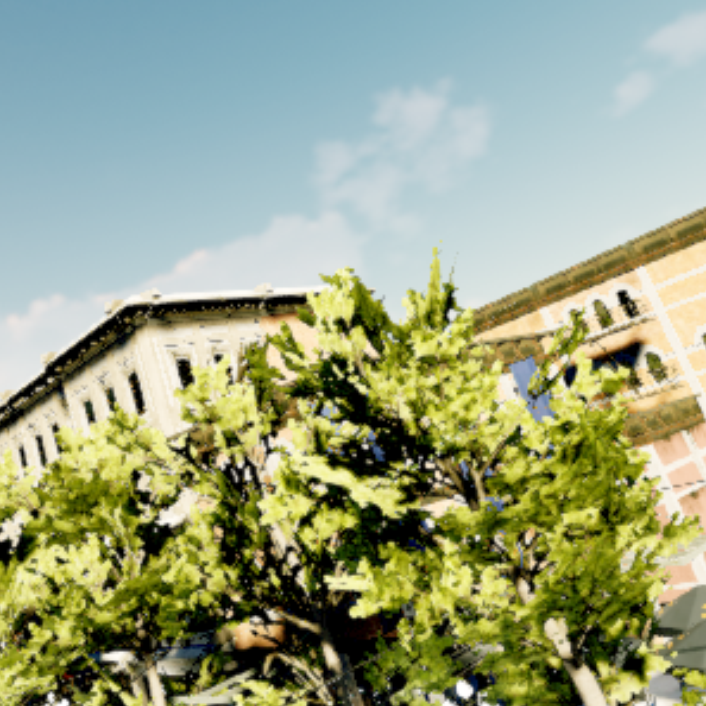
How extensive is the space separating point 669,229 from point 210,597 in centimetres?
2295

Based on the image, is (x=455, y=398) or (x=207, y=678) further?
(x=207, y=678)

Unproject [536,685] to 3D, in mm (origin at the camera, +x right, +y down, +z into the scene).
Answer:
(2458, 4838, 12373)

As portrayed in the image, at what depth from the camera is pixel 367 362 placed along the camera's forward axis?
40.5 feet

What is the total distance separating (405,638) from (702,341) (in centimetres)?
2355

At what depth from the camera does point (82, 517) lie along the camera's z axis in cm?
1790

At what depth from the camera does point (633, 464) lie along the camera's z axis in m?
12.5

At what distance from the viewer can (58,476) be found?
19.3 metres

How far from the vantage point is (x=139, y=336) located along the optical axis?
23503mm

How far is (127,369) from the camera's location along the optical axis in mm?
24245

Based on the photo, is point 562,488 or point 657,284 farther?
point 657,284

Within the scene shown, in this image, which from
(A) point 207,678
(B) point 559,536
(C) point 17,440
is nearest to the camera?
(B) point 559,536

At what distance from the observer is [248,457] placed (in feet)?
51.3

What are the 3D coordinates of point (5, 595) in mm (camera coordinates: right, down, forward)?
(-11018, 7691, 22745)

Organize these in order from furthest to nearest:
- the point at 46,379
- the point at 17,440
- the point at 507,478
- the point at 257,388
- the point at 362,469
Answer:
1. the point at 17,440
2. the point at 46,379
3. the point at 257,388
4. the point at 362,469
5. the point at 507,478

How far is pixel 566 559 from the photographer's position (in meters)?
10.1

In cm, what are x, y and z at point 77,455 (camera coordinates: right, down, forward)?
(-700, 260, 1828)

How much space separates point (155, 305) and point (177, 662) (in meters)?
11.0

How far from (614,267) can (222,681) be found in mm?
21203

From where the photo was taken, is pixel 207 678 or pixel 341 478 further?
pixel 207 678

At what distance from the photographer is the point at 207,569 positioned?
14442mm

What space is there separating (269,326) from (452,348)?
59.5ft

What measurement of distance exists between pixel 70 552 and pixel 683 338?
2314 centimetres
